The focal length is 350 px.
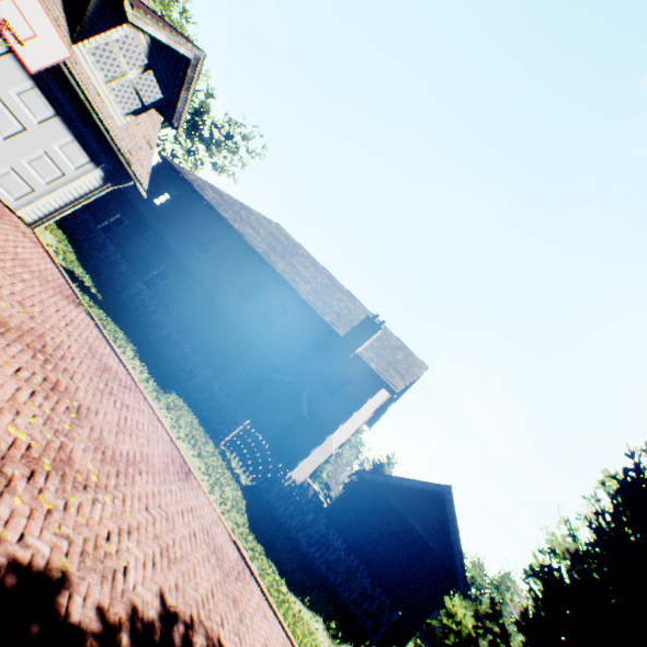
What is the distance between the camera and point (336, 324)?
733 inches

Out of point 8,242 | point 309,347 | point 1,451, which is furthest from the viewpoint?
point 309,347

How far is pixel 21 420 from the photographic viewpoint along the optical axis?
4263mm

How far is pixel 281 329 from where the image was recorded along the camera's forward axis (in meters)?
18.2

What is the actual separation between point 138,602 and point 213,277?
674 inches

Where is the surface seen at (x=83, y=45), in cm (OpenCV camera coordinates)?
(-606, -702, 921)

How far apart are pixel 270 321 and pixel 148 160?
8953 millimetres

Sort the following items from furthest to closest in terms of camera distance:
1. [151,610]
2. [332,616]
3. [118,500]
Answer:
[332,616] → [118,500] → [151,610]

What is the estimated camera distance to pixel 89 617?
3.24 metres

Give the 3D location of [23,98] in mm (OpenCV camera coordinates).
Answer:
(-7415, -5568, 9010)

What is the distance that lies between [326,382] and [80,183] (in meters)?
12.0

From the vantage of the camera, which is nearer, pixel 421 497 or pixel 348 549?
pixel 348 549

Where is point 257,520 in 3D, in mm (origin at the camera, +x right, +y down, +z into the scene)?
(-2103, 6233, 11012)

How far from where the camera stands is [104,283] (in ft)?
48.2

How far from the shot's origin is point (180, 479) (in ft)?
24.7

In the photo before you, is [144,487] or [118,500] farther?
[144,487]

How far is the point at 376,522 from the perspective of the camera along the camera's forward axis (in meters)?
14.4

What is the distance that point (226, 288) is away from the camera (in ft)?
63.3

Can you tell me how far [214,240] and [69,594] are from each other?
2295 centimetres

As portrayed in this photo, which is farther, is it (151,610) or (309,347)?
(309,347)

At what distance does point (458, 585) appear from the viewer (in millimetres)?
13003

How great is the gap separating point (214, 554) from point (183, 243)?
17.7 meters

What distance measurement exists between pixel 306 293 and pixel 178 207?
981 cm
